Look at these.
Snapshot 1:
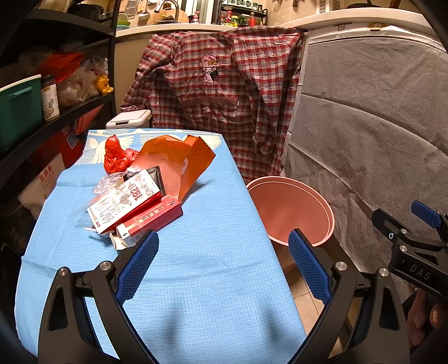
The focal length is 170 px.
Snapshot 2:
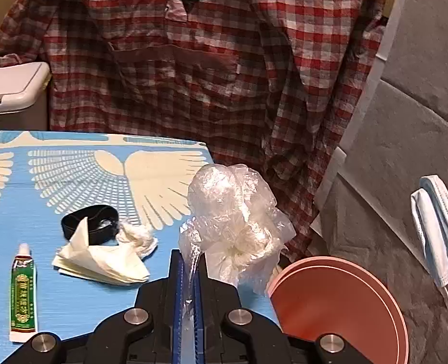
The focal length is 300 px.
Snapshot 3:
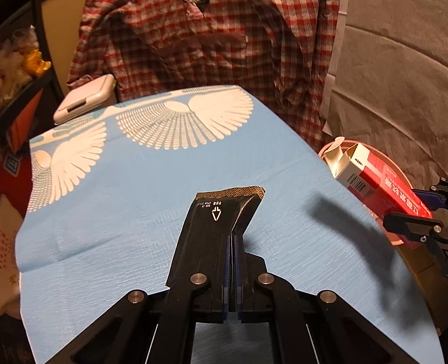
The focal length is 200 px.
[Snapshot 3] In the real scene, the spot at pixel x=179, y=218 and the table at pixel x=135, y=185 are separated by 8.4 cm, point to point.
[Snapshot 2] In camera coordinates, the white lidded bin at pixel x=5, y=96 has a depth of 44.8 cm.
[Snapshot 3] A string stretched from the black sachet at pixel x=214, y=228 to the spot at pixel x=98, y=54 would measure 72.0 cm.
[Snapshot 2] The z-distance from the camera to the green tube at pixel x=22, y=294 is 22.6 cm.
